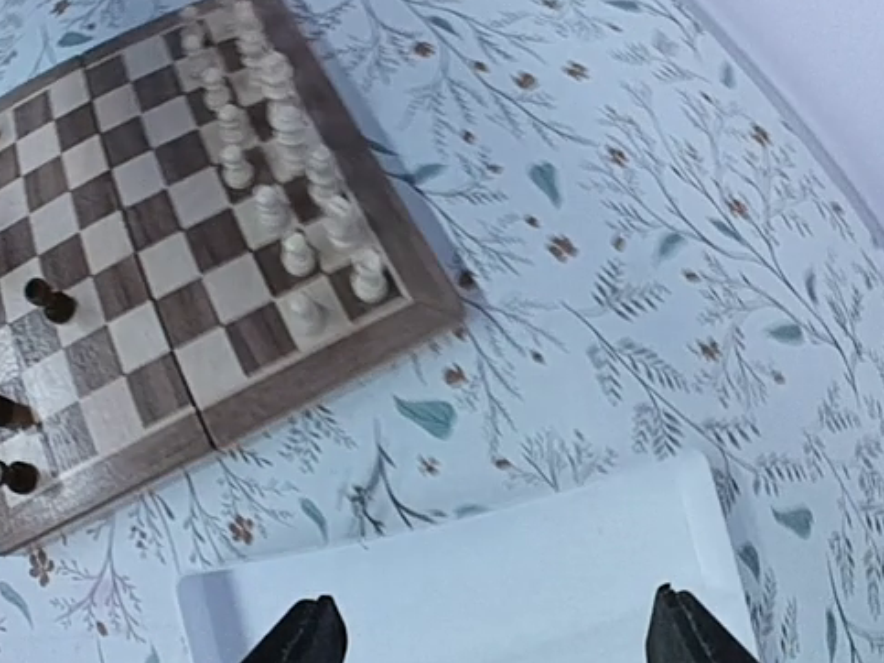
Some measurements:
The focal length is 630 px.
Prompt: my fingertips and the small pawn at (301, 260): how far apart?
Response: ~9.6 inches.

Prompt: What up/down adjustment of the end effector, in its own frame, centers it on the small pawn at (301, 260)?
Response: 0.8 inches down.

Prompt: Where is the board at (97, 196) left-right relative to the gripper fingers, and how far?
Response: 8.7 inches to the left.

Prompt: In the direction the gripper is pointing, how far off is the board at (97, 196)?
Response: ~9.6 inches.

